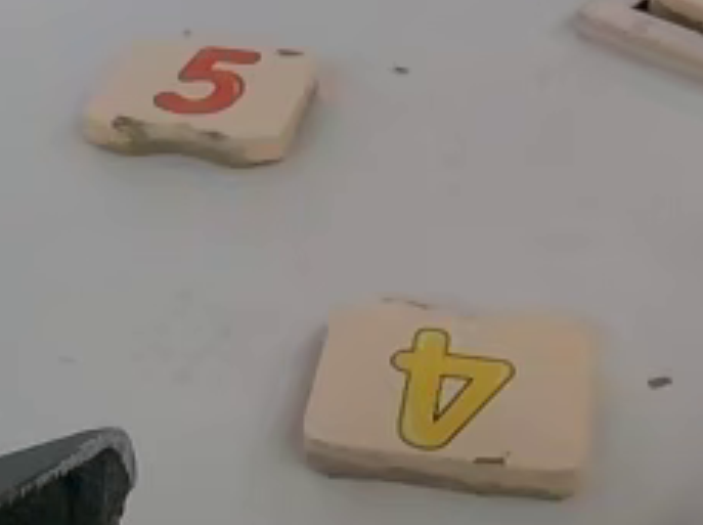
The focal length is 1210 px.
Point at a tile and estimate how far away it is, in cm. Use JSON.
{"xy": [431, 394], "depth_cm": 15.0}
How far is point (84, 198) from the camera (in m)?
0.187
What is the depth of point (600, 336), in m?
0.167
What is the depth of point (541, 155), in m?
0.197
